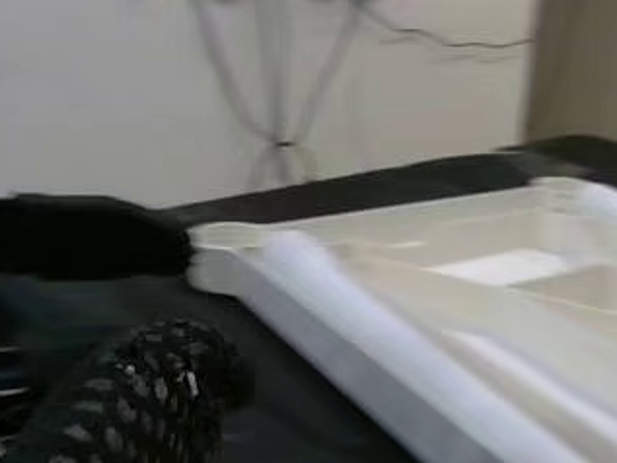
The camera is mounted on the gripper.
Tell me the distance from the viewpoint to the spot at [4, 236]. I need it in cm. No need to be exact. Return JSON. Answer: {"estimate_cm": 24}
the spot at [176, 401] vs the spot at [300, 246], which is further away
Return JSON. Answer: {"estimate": "spot at [300, 246]"}
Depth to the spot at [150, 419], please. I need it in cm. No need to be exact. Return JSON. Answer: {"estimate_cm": 8}
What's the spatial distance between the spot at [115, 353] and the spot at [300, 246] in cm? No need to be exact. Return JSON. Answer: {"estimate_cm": 39}
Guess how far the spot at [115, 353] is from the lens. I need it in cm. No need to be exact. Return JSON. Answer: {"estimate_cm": 9}
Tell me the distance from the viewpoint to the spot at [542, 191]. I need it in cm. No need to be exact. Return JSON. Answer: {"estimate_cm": 64}
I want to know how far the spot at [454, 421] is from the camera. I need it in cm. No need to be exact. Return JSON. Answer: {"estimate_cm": 31}
